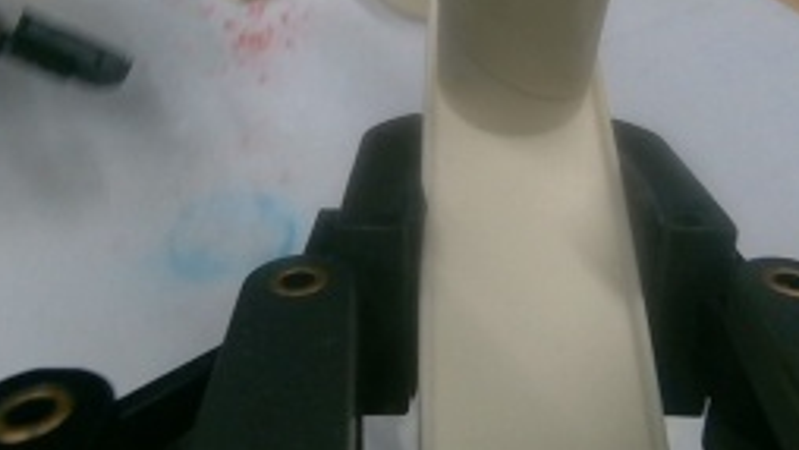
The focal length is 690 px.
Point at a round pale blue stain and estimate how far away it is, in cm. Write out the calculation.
Location: (234, 231)
Opposite edges: (168, 236), (294, 236)
Apparent size = 294 - 168 = 126 px
True size ≈ 4.8 cm
Distance = focal length * true size / apparent size = 690 * 4.8 / 126 = 26.3 cm
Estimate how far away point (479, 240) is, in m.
0.088
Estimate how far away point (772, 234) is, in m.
0.305
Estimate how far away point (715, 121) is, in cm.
35.8
